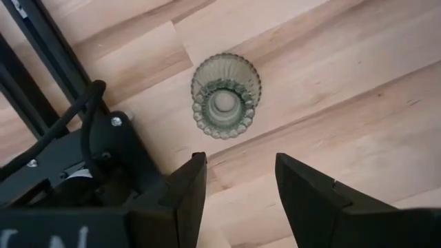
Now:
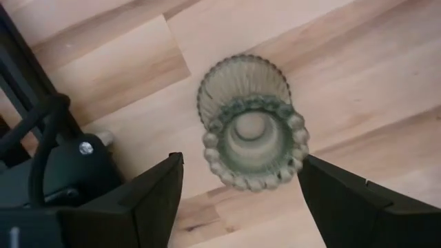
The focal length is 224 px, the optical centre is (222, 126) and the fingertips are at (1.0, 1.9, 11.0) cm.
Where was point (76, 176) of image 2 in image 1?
[109, 143]
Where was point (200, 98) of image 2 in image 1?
[193, 86]
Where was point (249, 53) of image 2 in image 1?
[231, 51]
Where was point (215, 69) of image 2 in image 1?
[203, 65]
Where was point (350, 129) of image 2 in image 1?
[313, 105]
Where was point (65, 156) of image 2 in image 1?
[101, 128]
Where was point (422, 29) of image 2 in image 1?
[364, 27]
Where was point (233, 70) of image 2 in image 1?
[215, 65]
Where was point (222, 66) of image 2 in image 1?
[208, 62]
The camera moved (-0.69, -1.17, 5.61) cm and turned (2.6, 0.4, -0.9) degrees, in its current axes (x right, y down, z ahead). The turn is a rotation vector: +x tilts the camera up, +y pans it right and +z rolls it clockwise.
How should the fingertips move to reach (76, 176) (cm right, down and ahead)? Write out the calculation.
Same point in image 1: (109, 143)
Lens distortion: small
Corrected for the turn = (109, 143) rotated by (-2.6, -0.4, 0.9) degrees = (106, 152)
Disparity in x = 106 - 76 = 30 px
Pixels from centre = 106 - 222 = -116 px
Depth = (focal length * move right - pixels from centre * move ahead) / disparity = (224 * (-0.69) - (-116) * 5.61) / 30 = (-154.56 - (-650.76)) / 30 = 496.2 / 30 = 16.5 cm
Right of the camera ~ -10.9 cm
Down from the camera ~ 3.8 cm
From the fingertips = (right, down, depth) - fingertips = (-10.9, 3.8, 16.5) - (1.0, 1.9, 11.0) = (-11.9, 1.9, 5.5) cm
Between the fingers? no
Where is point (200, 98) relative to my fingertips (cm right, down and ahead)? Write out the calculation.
Same point in image 1: (193, 86)
Lens distortion: small
Corrected for the turn = (193, 86) rotated by (-2.6, -0.4, 0.9) degrees = (192, 96)
Disparity in x = 192 - 200 = -8 px, too small to triangulate
Depth ~ 16.2 cm
Right of the camera = (x - centre x) * depth / focal length = (200 - 222) * 16.2 / 224 = -1.6 cm
Down from the camera = (y - centre y) * depth / focal length = (98 - 126) * 16.2 / 224 = -2.0 cm
From the fingertips = (right, down, depth) - fingertips = (-1.6, -2.0, 16.2) - (1.0, 1.9, 11.0) = (-2.6, -3.9, 5.2) cm
Between the fingers? no
